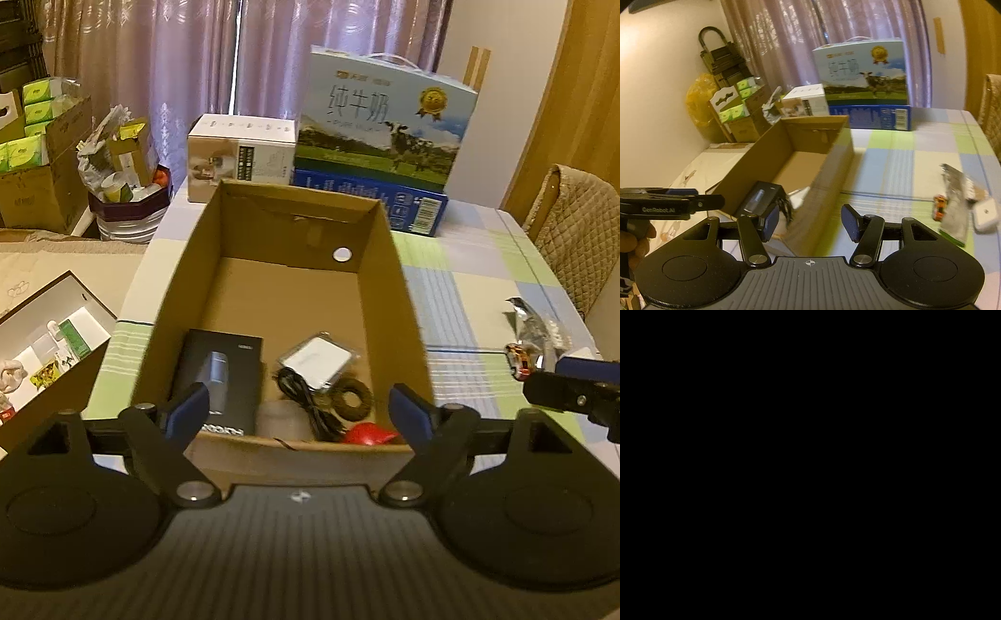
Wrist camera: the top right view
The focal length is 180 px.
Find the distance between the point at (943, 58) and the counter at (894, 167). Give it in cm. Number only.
84.2
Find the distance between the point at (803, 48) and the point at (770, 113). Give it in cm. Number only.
73.3
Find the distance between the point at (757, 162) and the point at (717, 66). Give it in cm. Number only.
159.1
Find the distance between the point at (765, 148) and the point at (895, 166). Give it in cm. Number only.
34.7
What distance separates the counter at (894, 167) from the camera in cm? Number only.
42.6
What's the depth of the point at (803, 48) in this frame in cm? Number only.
136.9
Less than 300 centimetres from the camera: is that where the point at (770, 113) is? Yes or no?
yes
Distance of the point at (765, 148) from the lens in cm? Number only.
46.8
